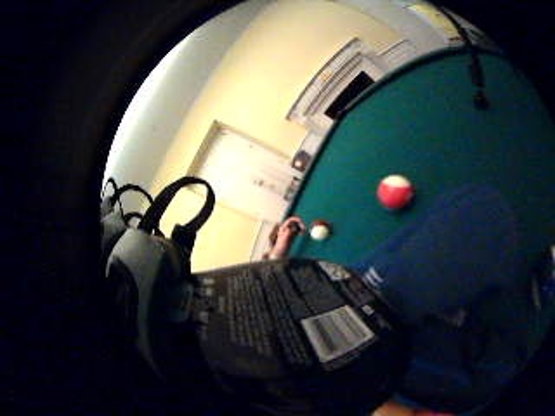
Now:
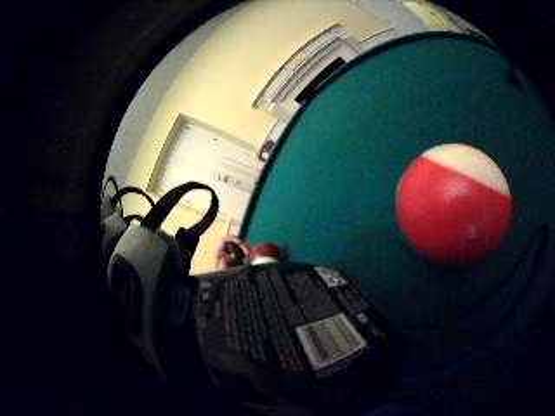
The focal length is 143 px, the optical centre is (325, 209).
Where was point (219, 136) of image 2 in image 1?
[254, 143]
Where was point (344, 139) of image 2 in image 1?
[366, 163]
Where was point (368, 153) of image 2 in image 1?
[378, 174]
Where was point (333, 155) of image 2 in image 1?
[360, 173]
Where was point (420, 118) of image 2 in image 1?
[406, 154]
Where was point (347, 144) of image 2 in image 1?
[368, 167]
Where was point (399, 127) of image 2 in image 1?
[395, 159]
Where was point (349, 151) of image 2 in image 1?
[368, 172]
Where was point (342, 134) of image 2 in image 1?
[365, 159]
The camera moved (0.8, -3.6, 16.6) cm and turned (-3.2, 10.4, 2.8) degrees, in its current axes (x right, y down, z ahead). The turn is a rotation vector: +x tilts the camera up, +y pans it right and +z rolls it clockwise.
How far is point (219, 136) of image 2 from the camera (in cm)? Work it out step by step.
In image 1: (254, 143)
Lens distortion: too large to triangulate
Depth: about 140.3 cm
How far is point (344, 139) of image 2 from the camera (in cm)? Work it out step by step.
In image 1: (366, 163)
Lens distortion: too large to triangulate
Depth: about 22.8 cm
